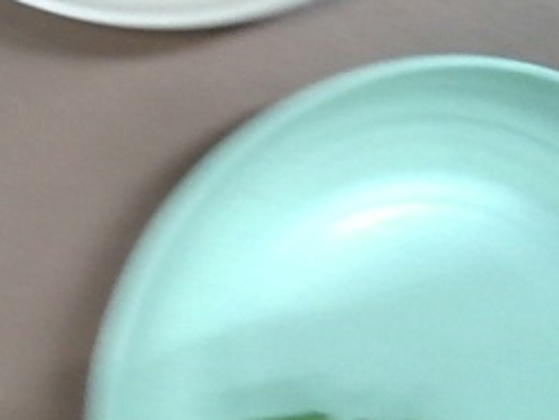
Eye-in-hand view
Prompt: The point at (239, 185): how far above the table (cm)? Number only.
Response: 2.0

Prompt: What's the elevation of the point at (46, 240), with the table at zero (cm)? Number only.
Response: 0.0

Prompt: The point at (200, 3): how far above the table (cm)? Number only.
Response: 2.0

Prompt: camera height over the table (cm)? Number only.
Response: 24.0

